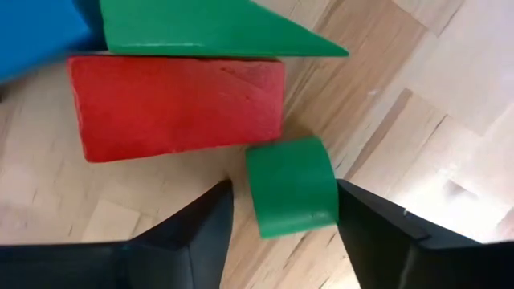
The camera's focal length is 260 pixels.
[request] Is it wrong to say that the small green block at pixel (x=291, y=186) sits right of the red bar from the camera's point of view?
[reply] no
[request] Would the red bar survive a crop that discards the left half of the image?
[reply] no
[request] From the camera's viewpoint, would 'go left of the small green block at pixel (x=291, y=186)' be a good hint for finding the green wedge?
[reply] yes
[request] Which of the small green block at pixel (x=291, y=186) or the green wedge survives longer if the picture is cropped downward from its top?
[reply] the small green block
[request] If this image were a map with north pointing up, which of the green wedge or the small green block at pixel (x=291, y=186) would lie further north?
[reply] the green wedge
